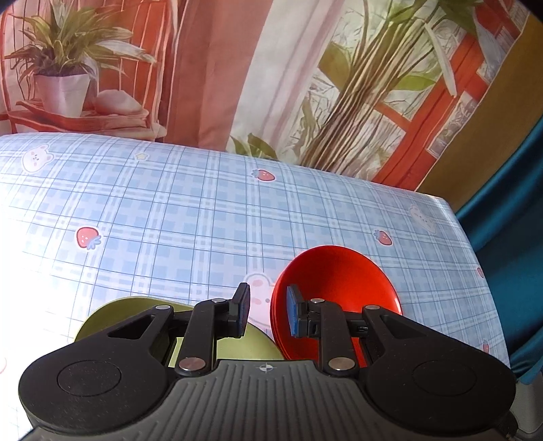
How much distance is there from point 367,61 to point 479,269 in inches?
15.88

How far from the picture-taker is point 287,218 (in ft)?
0.91

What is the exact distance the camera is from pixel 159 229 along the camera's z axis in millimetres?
223

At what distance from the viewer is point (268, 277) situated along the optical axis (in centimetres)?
22.8

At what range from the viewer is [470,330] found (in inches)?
10.22

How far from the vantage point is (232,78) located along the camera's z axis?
31.4 centimetres

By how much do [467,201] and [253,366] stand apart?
2.297 ft

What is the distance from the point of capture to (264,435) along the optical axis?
0.120ft

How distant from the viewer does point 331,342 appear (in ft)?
0.23

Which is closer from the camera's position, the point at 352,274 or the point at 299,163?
the point at 352,274

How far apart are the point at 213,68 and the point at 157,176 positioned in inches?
6.88

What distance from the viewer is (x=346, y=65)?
0.29m

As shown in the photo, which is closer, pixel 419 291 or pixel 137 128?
pixel 419 291

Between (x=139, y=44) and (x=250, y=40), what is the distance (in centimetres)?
15.3

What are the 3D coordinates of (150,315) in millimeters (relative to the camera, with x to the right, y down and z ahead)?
(-42, 32, 83)

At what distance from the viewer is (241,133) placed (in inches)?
15.39

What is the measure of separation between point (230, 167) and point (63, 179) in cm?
20.6

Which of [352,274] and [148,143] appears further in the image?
[148,143]

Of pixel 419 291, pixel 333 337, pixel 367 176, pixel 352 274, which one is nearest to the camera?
pixel 333 337

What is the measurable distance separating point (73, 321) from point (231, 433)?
0.597 ft

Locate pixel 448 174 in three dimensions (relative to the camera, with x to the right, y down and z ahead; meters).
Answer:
(0.382, -0.111, 0.423)

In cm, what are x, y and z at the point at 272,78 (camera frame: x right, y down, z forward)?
(1.0, -20.8, 31.3)

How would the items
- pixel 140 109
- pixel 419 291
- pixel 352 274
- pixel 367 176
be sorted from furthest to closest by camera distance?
1. pixel 367 176
2. pixel 140 109
3. pixel 419 291
4. pixel 352 274
